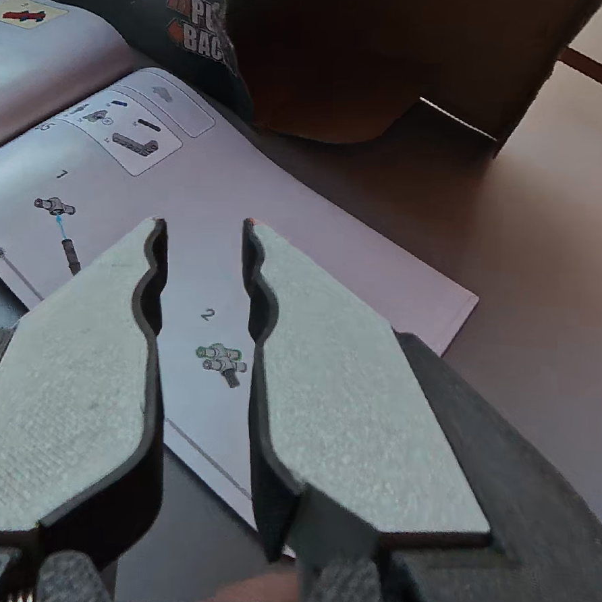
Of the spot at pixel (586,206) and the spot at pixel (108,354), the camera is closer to the spot at pixel (108,354).
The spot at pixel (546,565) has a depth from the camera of 2.7 inches.
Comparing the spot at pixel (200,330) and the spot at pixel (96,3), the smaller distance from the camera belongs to the spot at pixel (200,330).
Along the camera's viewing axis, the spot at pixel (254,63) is 9.8 inches out.
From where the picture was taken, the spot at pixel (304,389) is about 3.4 inches away.
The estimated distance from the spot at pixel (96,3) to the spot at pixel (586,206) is 10.4 inches.
